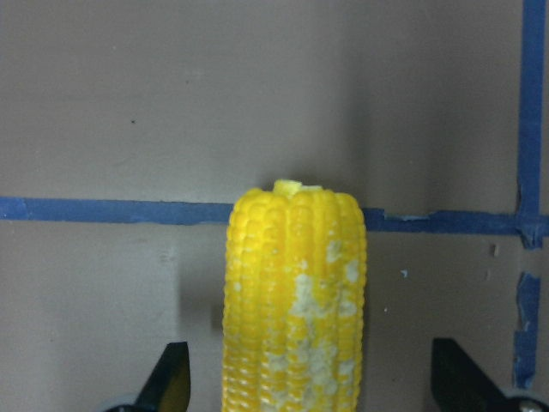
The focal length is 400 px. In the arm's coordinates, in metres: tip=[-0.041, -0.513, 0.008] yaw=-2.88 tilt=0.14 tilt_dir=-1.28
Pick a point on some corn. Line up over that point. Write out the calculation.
Corn: at (296, 257)
Spot straight below the gripper: (307, 350)
Error right in the picture ≈ -0.005 m
Error up in the picture ≈ 0.041 m
Picture right, in the arm's axes = (cos(yaw), sin(yaw)) = (cos(-2.88), sin(-2.88)) = (-0.966, -0.259)
Picture up, in the arm's axes = (-sin(yaw), cos(yaw)) = (0.259, -0.966)
Move = error right × picture right + error up × picture up = -0.005 × (-0.966, -0.259) + 0.041 × (0.259, -0.966) = (0.015, -0.038) m
New position = tip + move = (-0.041, -0.513) + (0.015, -0.038) = (-0.026, -0.551) m
Length of the move = √(0.015² + (-0.038)²) = 0.041 m
Already lined up (within 0.02 m)? 0.041 ≥ 0.02, so no
